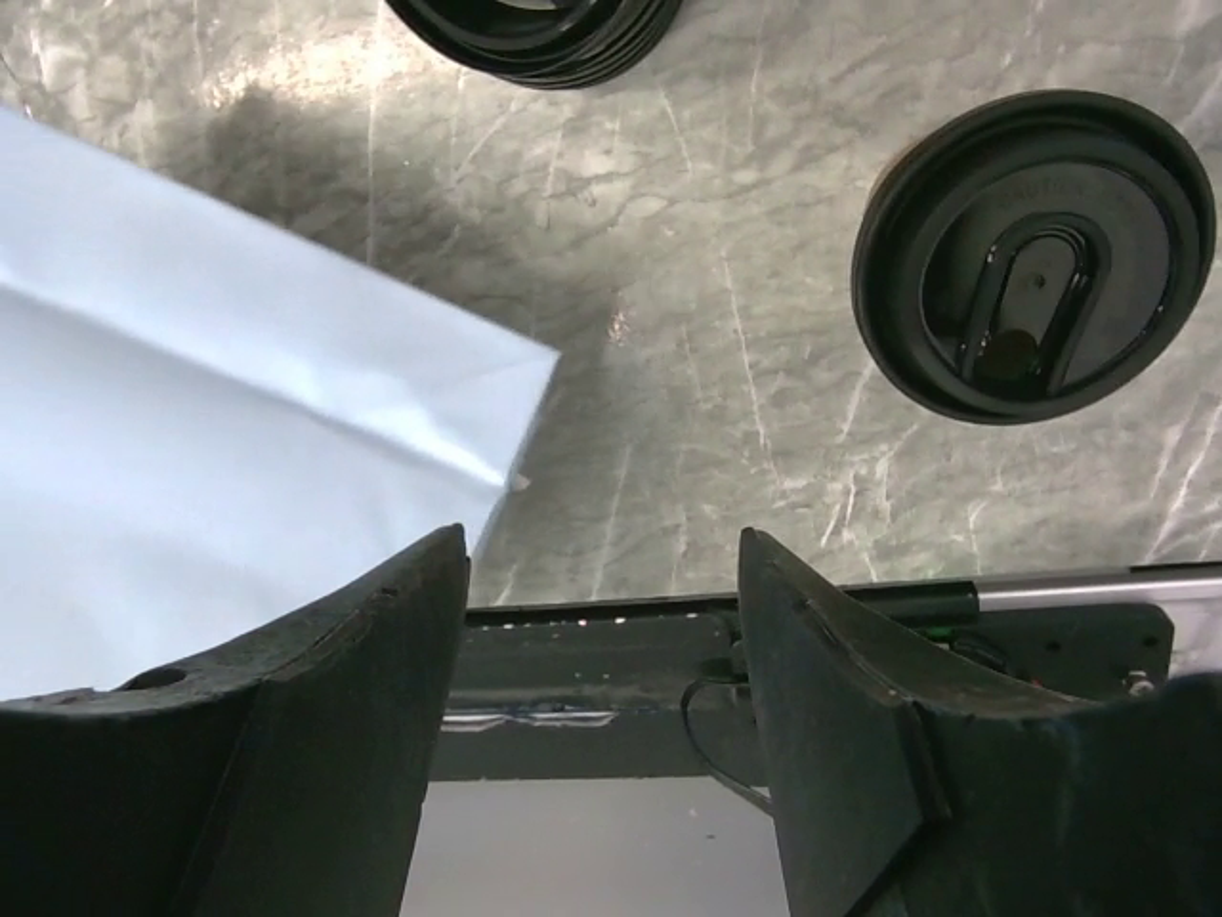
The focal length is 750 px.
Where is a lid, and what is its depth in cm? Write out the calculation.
Position in the image: (1033, 258)
Opposite edges: (947, 124), (1120, 385)
Size in the image = sqrt((1120 - 947)^2 + (385 - 124)^2) = 313 px
Physical size: about 8.3 cm
Distance from the camera = focal length * physical size / size in the image = 750 * 8.3 / 313 = 19.9 cm
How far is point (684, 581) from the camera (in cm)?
37.5
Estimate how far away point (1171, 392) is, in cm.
29.7
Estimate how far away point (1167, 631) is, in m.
0.334
